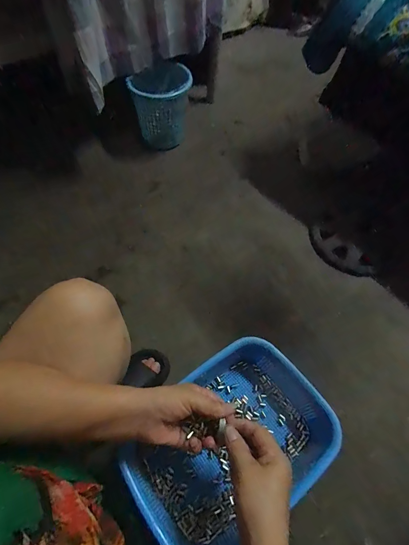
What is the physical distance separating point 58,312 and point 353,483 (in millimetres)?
820

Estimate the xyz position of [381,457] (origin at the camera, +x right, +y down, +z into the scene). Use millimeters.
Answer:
(448, 475, 753)

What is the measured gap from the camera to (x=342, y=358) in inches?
36.66

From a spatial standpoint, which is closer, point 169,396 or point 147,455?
point 169,396

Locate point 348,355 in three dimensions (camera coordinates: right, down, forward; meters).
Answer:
(0.442, 0.261, 0.929)

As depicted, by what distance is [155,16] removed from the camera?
0.921 meters

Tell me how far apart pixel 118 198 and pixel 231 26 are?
1.184 m

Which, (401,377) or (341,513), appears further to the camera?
(401,377)

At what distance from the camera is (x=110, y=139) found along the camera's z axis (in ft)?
3.848

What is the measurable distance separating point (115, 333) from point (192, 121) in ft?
3.521

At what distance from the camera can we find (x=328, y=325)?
976 mm

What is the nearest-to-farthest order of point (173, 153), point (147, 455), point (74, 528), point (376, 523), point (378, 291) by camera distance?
point (74, 528)
point (147, 455)
point (376, 523)
point (378, 291)
point (173, 153)

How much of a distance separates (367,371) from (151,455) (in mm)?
721

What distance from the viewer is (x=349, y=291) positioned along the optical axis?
983 millimetres

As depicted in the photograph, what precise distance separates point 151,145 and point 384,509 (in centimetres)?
133.5

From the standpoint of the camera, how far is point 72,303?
0.400 meters

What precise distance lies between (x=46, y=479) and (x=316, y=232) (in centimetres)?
97.7

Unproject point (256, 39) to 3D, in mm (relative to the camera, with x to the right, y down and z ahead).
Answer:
(268, -1247, 1665)

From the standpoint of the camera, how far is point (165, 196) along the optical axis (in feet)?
3.791

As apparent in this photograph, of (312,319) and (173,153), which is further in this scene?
(173,153)

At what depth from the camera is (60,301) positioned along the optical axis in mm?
394

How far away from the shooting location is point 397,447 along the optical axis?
2.468ft

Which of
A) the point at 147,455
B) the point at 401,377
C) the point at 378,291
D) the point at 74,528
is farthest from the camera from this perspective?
the point at 378,291
